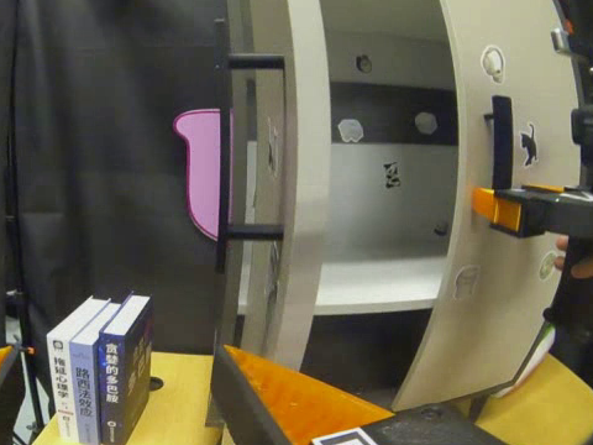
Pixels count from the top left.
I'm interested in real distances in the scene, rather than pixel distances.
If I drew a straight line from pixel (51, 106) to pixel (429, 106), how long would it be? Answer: 72.2cm
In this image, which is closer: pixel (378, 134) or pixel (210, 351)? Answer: pixel (378, 134)
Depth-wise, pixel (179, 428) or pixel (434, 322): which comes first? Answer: pixel (434, 322)
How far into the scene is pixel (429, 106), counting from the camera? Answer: 72.5cm
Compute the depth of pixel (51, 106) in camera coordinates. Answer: 57.3cm
